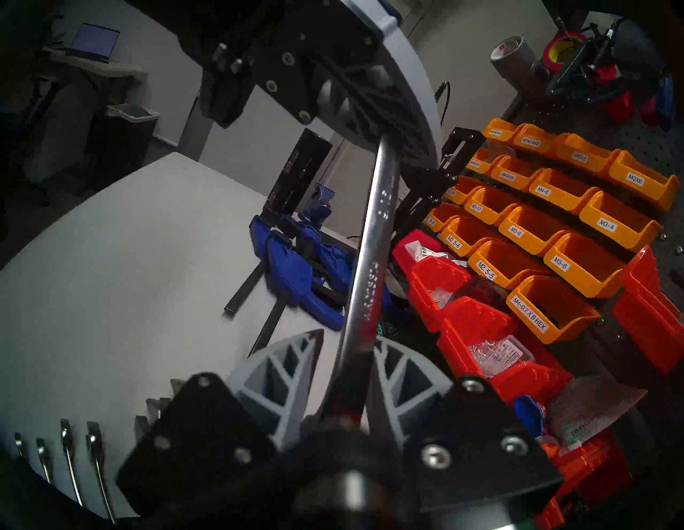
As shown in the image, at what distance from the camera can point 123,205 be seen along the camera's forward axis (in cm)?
32.0

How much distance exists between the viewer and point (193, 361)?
0.720ft

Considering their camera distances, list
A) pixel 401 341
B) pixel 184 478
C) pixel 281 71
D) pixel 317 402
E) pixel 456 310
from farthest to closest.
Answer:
pixel 401 341 → pixel 456 310 → pixel 317 402 → pixel 281 71 → pixel 184 478

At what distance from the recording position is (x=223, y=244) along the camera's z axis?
388mm

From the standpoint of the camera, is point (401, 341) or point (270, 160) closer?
point (401, 341)

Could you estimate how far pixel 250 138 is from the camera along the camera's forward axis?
1.927 m

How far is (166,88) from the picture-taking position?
1628 millimetres

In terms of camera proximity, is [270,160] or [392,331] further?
[270,160]

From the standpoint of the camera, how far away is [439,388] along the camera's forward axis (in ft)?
0.250

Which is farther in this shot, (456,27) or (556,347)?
(456,27)

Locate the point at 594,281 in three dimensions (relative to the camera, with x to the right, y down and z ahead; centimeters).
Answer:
(30.4, 2.2, 25.6)

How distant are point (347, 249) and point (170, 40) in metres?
2.098

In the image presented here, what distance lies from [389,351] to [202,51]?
0.132 meters

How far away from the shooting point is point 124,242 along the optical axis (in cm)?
27.5

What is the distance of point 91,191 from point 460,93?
241.4 centimetres

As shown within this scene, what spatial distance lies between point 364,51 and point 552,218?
18.28 inches

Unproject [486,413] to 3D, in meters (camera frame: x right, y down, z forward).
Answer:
(0.039, 0.040, 0.062)

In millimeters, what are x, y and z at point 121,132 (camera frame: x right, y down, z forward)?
(-1387, -835, 1414)

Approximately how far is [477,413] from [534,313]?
333 millimetres

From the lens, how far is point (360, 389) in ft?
0.311

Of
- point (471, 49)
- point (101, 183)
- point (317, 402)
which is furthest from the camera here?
point (101, 183)

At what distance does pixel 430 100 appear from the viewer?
99 millimetres

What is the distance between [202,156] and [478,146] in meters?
2.083
